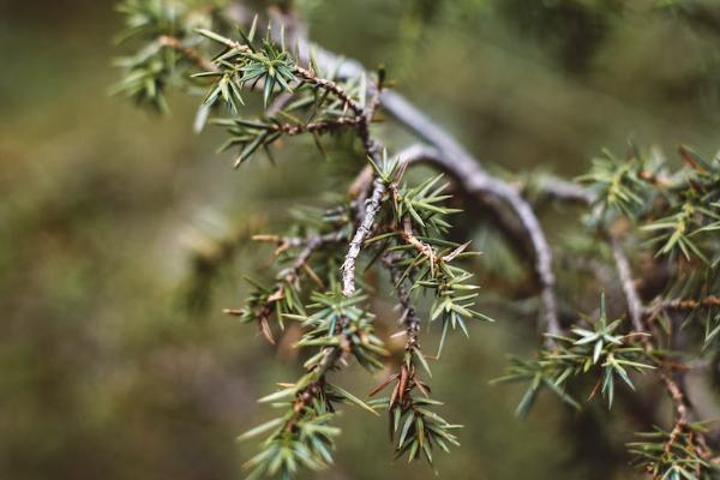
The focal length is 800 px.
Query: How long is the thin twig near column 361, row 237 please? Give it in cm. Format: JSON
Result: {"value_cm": 3.1}
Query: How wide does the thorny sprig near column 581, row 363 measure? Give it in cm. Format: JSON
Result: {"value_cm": 2.5}
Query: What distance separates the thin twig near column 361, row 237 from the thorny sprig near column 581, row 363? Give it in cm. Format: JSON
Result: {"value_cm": 7.4}
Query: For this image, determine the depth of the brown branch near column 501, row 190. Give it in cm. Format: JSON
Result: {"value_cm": 29.4}
